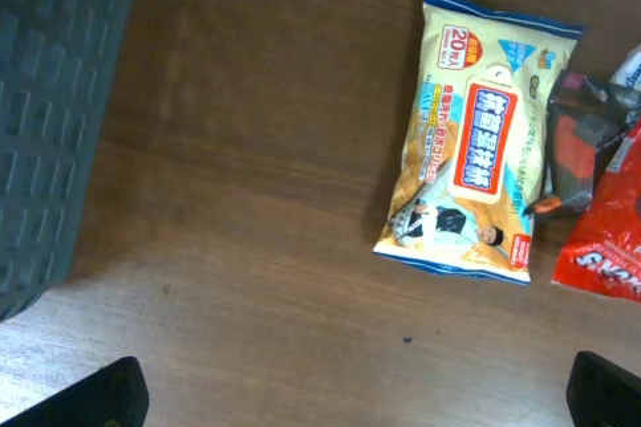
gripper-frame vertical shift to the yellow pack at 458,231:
Down 8.5 cm.
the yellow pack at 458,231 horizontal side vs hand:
Right.
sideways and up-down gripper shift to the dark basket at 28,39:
Left 19.5 cm / up 6.1 cm.
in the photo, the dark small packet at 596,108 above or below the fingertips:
Above.
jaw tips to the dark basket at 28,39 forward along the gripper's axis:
20.2 cm.
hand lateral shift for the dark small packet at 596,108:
Right 19.7 cm.
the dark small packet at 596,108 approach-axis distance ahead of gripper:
29.5 cm.
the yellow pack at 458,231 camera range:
34.9 cm.
